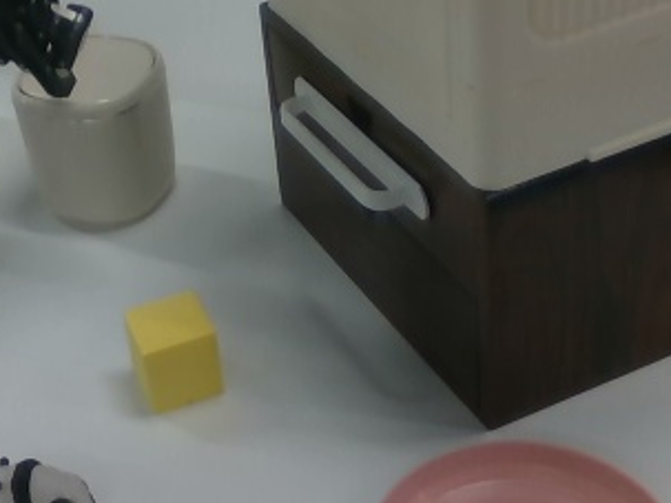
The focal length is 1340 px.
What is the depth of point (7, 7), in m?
1.053
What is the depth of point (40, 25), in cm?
108.8
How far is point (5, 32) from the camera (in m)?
1.107
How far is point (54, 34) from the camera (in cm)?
112.4
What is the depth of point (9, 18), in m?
1.096
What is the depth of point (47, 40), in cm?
111.6
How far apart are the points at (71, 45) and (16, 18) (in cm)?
4.9
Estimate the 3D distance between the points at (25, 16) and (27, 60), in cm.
6.3
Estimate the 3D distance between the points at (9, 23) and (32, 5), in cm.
4.0
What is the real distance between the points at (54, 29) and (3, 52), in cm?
5.3
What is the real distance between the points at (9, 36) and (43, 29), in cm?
3.6
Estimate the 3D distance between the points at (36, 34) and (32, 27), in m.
0.008
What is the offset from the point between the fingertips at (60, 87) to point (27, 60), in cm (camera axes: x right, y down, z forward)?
-2.5, -2.0, -3.8
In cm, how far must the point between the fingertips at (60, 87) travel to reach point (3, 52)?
6.3
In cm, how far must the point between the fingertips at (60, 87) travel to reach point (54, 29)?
7.0
